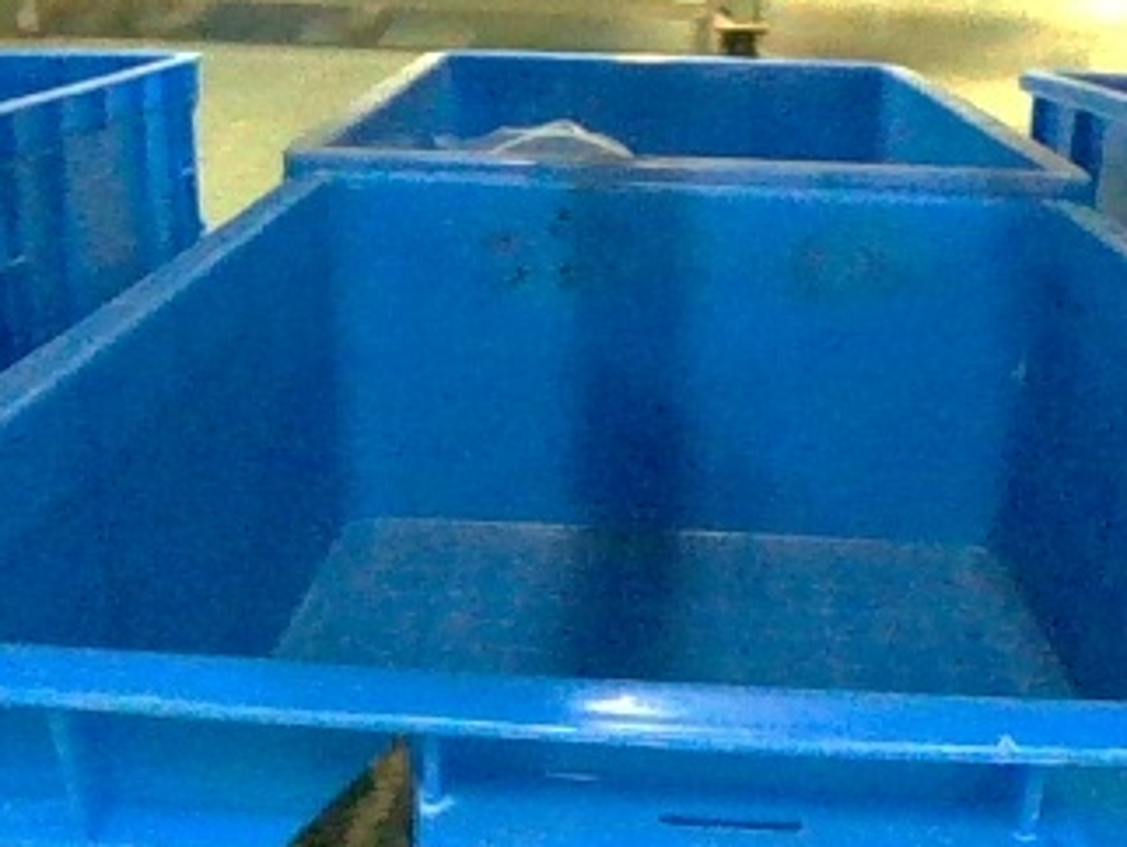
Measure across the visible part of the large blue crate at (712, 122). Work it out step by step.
True size ~ 34.6 cm
Edge pixels: (349, 113), (1010, 131)
Size in pixels = sqrt((1010 - 349)**2 + (131 - 113)**2) = 661 px
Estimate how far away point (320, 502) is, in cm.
57.7
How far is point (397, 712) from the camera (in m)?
0.186
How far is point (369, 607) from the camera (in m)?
0.564
